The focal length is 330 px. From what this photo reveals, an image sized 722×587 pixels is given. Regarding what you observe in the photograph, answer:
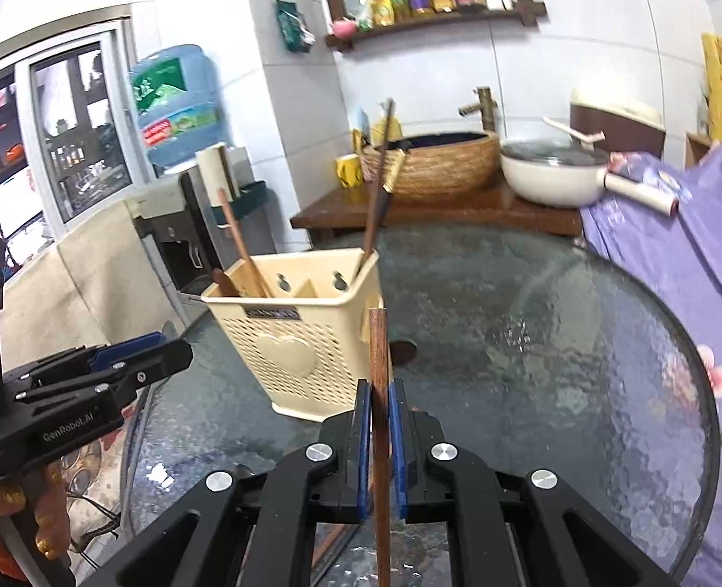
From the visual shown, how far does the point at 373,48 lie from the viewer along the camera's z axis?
937 mm

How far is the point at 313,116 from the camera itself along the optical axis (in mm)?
981

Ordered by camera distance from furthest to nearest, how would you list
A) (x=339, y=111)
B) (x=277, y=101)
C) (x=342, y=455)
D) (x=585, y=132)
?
(x=339, y=111)
(x=277, y=101)
(x=585, y=132)
(x=342, y=455)

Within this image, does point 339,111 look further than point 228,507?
Yes

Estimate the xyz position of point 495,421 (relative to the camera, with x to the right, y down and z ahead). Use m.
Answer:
(0.124, 0.118, 0.266)

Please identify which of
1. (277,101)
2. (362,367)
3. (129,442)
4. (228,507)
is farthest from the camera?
(277,101)

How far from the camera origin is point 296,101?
0.897 m

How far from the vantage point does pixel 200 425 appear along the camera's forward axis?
33.8cm

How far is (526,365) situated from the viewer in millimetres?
311

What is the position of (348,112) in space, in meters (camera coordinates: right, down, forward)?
(-0.056, -0.705, 1.134)

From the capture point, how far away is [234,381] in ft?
1.293

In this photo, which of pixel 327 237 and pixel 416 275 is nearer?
pixel 416 275

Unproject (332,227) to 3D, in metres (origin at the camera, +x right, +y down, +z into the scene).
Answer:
(-0.082, -0.187, 0.912)

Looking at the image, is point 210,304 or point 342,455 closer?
point 342,455

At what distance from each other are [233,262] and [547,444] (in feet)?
3.149

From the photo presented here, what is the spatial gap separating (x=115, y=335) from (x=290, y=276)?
3.290 feet

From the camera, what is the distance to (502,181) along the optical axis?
2.775 feet

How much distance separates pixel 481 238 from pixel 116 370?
0.588m

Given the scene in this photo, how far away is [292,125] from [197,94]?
12.80 inches

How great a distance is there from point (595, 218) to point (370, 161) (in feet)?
1.889

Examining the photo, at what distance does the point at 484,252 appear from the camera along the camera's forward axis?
1.748 ft

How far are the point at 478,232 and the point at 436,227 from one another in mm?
96

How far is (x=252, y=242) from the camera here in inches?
40.78
